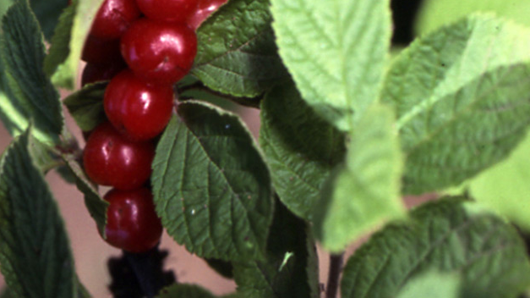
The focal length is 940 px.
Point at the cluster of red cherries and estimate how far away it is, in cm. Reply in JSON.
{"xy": [140, 80], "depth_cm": 16.8}
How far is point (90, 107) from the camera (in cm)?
17.7
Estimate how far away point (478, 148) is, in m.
0.147
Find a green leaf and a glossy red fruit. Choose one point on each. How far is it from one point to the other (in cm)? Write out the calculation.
Green leaf: at (332, 22), depth ≈ 15.2 cm
Glossy red fruit: at (159, 50), depth ≈ 16.0 cm
Offset across the image ≈ 2.9 cm
Depth offset = 16.0 − 15.2 = 0.8 cm
Distance = √(offset across the image² + depth offset²) = √(2.9² + 0.8²) = 3.0 cm
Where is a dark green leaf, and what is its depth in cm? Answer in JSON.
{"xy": [212, 184], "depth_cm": 16.4}
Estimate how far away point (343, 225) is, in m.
0.129
